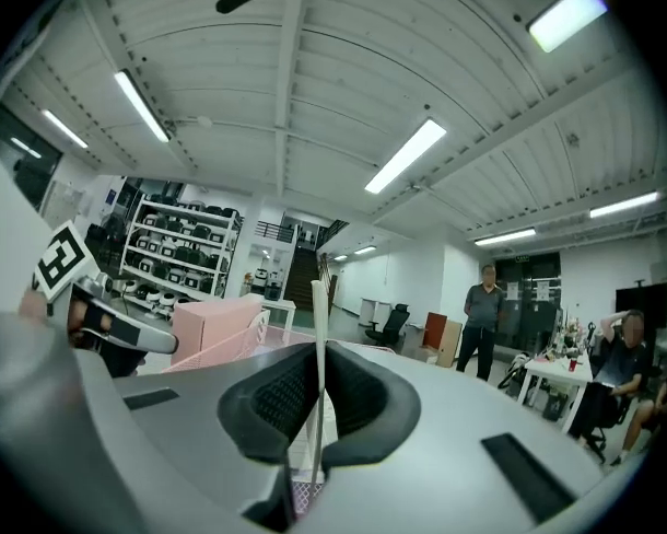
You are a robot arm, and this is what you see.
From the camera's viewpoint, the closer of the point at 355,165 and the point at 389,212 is the point at 355,165.
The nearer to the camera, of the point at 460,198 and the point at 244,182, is the point at 460,198.
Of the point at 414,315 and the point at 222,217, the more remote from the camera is the point at 414,315.
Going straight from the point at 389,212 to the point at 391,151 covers 1.25 meters.
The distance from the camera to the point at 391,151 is 1.72 meters.
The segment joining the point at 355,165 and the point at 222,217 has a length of 2.23 meters.
